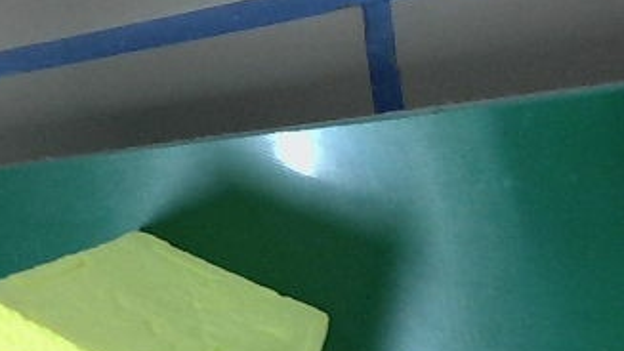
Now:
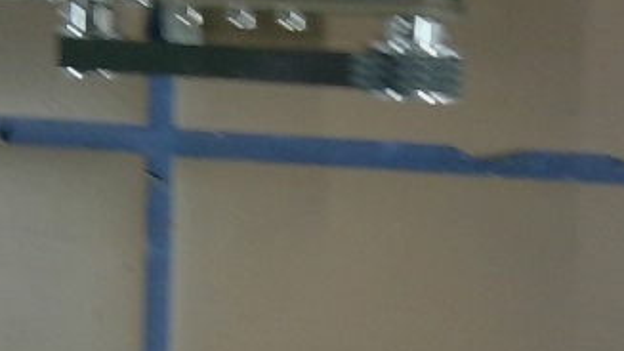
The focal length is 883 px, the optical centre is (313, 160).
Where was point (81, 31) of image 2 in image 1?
out of view
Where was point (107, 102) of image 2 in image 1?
out of view
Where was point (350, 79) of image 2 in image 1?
out of view
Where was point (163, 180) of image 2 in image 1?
out of view
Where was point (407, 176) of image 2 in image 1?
out of view
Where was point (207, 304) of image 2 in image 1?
out of view
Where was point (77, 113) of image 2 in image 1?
out of view
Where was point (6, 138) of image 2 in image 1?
out of view
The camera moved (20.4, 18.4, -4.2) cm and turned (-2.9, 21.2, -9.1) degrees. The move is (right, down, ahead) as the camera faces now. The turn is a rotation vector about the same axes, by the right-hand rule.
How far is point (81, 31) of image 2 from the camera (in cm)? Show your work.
Match in image 1: out of view, so can't triangulate
Estimated depth: about 27.7 cm
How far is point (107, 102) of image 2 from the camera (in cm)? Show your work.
Match in image 1: out of view, so can't triangulate
Estimated depth: about 31.8 cm
